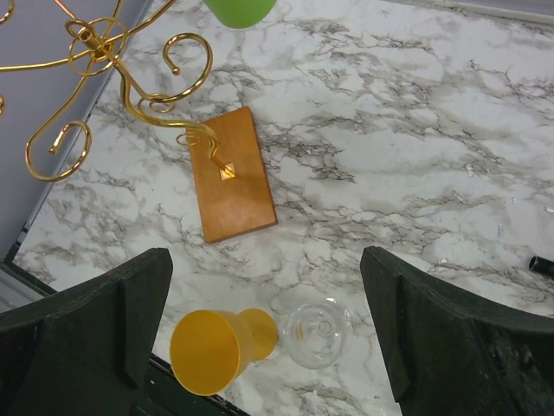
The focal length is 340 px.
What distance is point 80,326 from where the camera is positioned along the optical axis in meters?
0.081

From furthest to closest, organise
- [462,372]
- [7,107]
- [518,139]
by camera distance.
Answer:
1. [7,107]
2. [518,139]
3. [462,372]

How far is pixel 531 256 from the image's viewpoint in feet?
1.463

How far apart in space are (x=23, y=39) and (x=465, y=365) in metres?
0.788

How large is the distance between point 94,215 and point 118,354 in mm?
610

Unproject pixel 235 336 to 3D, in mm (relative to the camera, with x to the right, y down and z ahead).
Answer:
(-46, 131, 350)

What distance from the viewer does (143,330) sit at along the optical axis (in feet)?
0.388

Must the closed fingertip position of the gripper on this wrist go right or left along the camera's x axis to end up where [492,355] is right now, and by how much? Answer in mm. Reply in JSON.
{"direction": "right", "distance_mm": 43}

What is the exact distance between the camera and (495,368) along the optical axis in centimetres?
5.8

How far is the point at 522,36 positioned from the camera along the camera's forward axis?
0.517 meters

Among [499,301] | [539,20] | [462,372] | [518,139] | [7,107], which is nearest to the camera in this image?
[462,372]

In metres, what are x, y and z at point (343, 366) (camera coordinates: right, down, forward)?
(0.089, 0.218, 0.472)

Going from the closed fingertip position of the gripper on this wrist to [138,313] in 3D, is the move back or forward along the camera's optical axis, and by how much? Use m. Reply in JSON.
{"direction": "back", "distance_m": 0.034}

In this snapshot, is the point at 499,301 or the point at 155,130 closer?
the point at 499,301

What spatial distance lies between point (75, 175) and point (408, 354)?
72.6 cm

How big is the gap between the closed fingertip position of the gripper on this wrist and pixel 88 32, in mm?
253

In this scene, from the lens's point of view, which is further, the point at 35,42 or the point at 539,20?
the point at 35,42

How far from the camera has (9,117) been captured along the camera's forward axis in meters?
0.609

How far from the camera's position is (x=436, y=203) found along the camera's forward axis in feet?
1.610

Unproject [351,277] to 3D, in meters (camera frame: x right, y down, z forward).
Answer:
(0.105, 0.099, 0.496)

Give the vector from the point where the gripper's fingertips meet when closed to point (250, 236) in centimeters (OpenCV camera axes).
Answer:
(-4.0, 2.3, 39.9)

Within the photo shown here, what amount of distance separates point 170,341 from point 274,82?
0.452 m

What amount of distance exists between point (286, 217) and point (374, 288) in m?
0.411

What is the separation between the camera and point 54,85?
662 millimetres

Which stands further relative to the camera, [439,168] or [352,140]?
[352,140]

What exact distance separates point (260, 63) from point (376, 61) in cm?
20.6

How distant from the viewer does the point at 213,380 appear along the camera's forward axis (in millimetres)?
354
